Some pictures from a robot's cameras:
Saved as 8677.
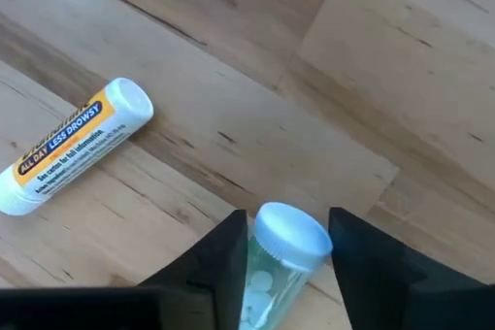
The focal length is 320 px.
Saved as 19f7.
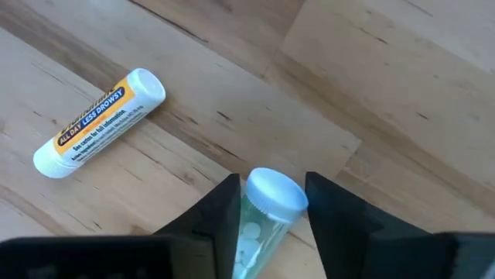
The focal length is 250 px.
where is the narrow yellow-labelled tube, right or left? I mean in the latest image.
left
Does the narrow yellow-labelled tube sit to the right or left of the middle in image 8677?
left
